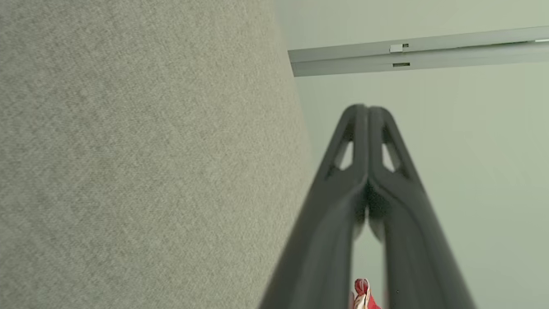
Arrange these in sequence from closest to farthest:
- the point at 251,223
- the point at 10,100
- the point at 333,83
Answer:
the point at 10,100 → the point at 251,223 → the point at 333,83

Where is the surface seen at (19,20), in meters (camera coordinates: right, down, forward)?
(-0.086, -0.046, 0.147)

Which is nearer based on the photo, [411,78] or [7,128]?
[7,128]

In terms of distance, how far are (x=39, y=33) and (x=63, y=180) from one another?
5.4 centimetres

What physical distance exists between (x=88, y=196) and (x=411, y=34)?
2.152ft

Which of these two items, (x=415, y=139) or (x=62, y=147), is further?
(x=415, y=139)

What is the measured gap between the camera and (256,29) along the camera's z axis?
310 mm

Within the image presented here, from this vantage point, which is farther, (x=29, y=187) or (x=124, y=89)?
(x=124, y=89)

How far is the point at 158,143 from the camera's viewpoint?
0.695 feet

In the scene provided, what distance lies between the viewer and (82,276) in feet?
0.587

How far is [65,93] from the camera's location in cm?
16.4

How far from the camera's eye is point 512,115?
764 mm

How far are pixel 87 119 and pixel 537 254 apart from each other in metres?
1.172

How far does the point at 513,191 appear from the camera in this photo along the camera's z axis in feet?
2.917

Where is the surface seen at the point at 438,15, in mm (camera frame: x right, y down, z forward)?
(288, -246, 655)

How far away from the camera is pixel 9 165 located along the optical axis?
15.0 cm

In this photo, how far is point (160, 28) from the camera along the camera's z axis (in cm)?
20.9

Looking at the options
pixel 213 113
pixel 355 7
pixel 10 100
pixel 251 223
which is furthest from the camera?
pixel 355 7

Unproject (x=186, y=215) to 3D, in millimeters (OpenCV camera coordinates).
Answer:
(-45, 32, 233)

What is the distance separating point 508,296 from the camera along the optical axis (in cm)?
115.3

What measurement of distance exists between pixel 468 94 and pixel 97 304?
2.490 feet

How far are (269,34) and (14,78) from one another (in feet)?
0.703

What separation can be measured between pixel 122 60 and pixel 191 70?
0.051m
